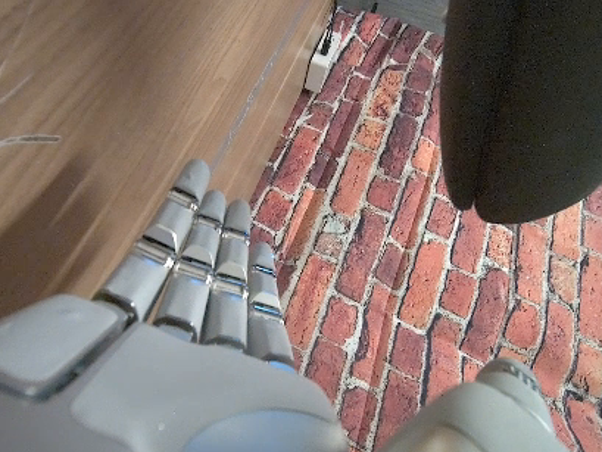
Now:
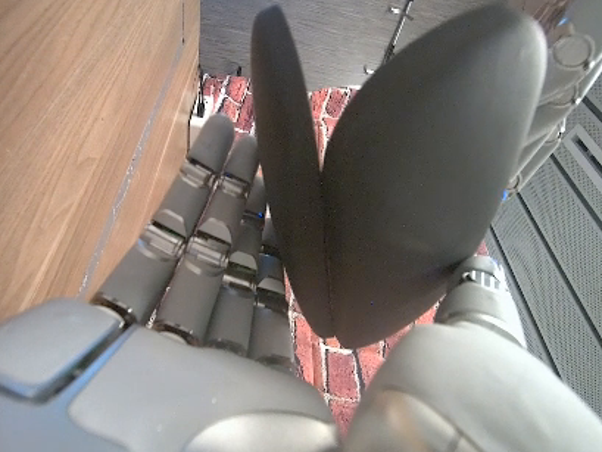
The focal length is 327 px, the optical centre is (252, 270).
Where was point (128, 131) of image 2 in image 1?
[257, 58]
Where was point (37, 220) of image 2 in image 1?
[175, 126]
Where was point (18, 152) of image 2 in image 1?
[173, 60]
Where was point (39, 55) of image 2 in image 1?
out of view
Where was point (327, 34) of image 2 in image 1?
out of view
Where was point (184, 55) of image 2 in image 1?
out of view
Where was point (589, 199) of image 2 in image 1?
out of view
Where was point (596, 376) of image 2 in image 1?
out of view
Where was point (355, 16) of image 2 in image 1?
out of view
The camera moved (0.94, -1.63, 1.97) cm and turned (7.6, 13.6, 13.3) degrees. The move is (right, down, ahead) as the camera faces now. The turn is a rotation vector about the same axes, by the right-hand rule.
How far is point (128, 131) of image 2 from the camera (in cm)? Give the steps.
In image 1: (257, 58)
Lens distortion: small, but non-square pixels can throw off triangulation
Depth by eye: about 40.7 cm
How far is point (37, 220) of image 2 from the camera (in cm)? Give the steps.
In image 1: (175, 126)
Lens distortion: small, but non-square pixels can throw off triangulation
Depth by eye: about 23.6 cm
